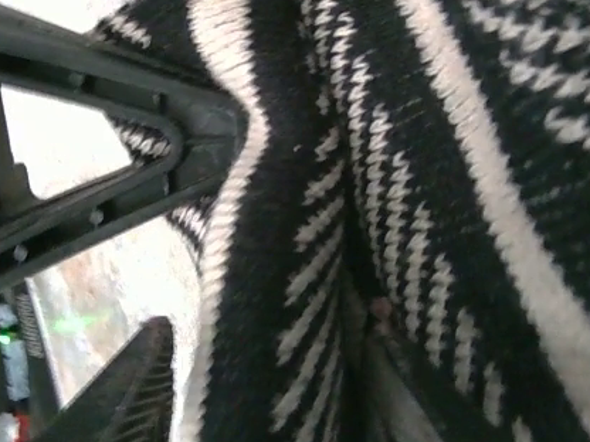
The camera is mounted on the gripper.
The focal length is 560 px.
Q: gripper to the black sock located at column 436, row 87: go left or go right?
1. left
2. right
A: 2
